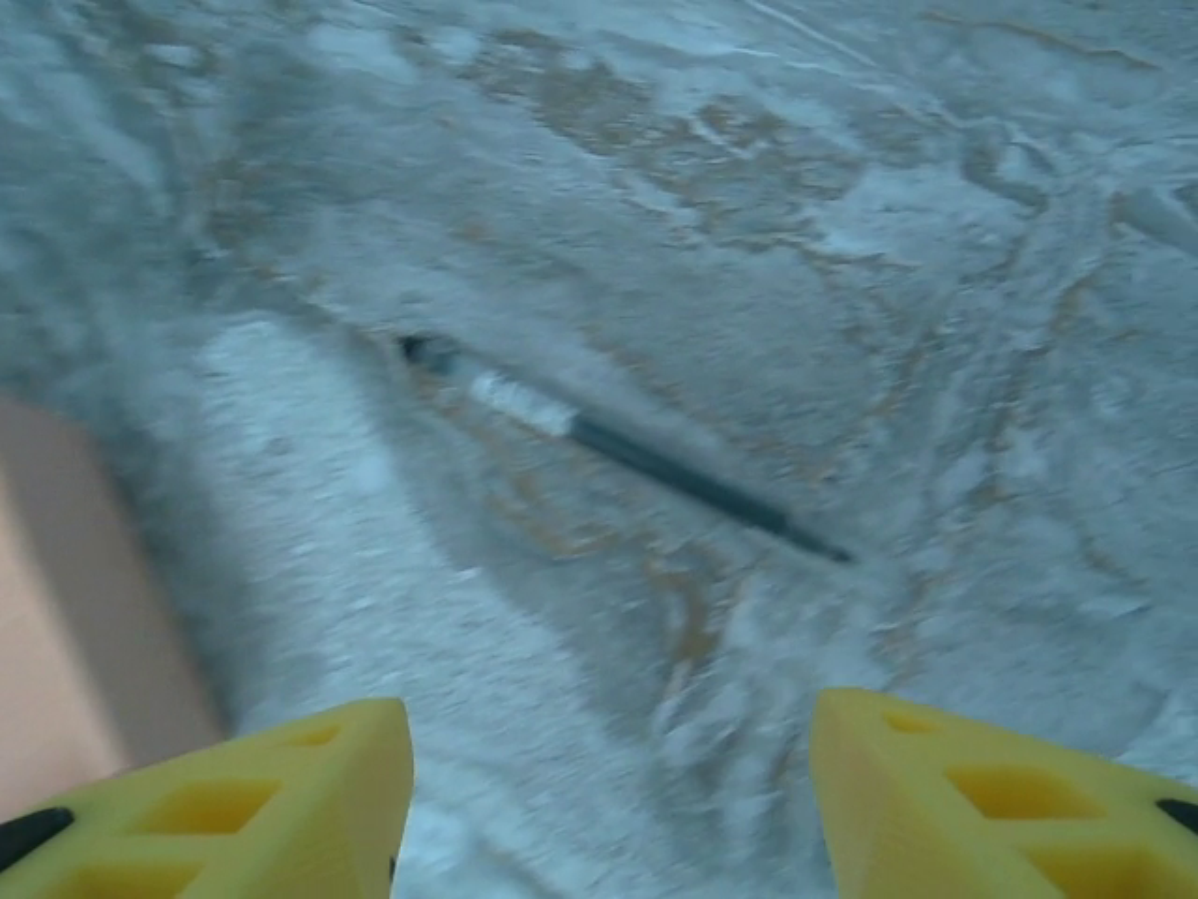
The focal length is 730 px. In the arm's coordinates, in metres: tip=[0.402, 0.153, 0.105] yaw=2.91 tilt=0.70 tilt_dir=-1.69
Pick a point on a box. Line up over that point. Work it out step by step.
Box: at (57, 618)
Going straight down, the gripper lands at: (642, 683)
Offset right in the image ~ -0.127 m
Offset up in the image ~ 0.016 m
Image right, in the arm's axes = (cos(yaw), sin(yaw)) = (cos(2.91), sin(2.91)) = (-0.973, 0.230)
Image up, in the arm's axes = (-sin(yaw), cos(yaw)) = (-0.230, -0.973)
Move = offset right * image right + offset up * image up = -0.127 * (-0.973, 0.230) + 0.016 * (-0.230, -0.973) = (0.120, -0.045) m
Goal = tip + move = (0.402, 0.153) + (0.120, -0.045) = (0.522, 0.108) m
Distance to move = sqrt(0.120**2 + (-0.045)**2) = 0.128 m
Lined up to begin with (within 0.02 m)? 0.128 >= 0.02, so no
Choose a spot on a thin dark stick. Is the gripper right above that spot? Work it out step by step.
Thin dark stick: at (618, 446)
Going straight down, the gripper lands at: (642, 683)
Offset right in the image ~ -0.005 m
Offset up in the image ~ 0.059 m
Image right, in the arm's axes = (cos(yaw), sin(yaw)) = (cos(2.91), sin(2.91)) = (-0.973, 0.230)
Image up, in the arm's axes = (-sin(yaw), cos(yaw)) = (-0.230, -0.973)
Move = offset right * image right + offset up * image up = -0.005 * (-0.973, 0.230) + 0.059 * (-0.230, -0.973) = (-0.009, -0.059) m
Goal = tip + move = (0.402, 0.153) + (-0.009, -0.059) = (0.393, 0.094) m
Distance to move = sqrt((-0.009)**2 + (-0.059)**2) = 0.060 m
Lined up (within 0.02 m)? 0.060 >= 0.02, so no
